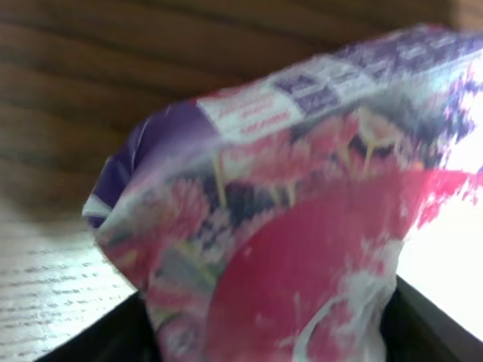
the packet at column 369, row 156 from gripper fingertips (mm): 45
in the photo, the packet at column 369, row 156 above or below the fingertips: above
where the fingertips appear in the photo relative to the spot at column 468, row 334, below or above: above
